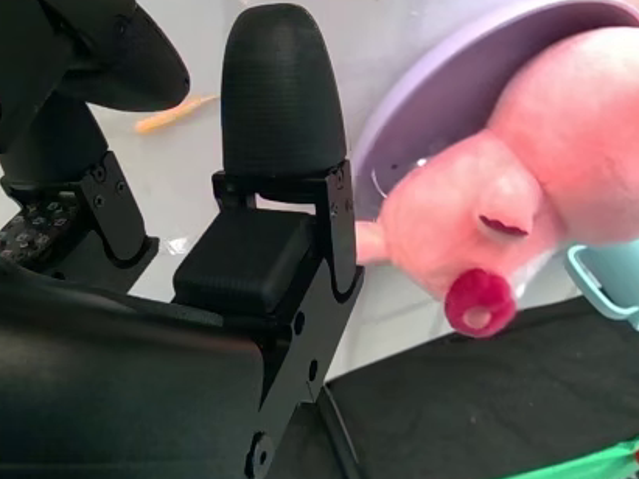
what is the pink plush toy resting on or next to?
a purple bowl-like container
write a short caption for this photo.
a black robot gripper beside a pink plush toy.
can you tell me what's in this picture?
black robot gripper fingers are in front of a pink stuffed toy lying by a purple container on a pale surface, with some black and green material at the lower right.
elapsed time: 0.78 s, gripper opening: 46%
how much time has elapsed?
0.78 s have elapsed.
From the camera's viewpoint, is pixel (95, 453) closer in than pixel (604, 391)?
Yes
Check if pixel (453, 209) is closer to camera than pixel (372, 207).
Yes
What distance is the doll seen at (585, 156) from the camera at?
About 280 millimeters
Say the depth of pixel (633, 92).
About 270 millimeters
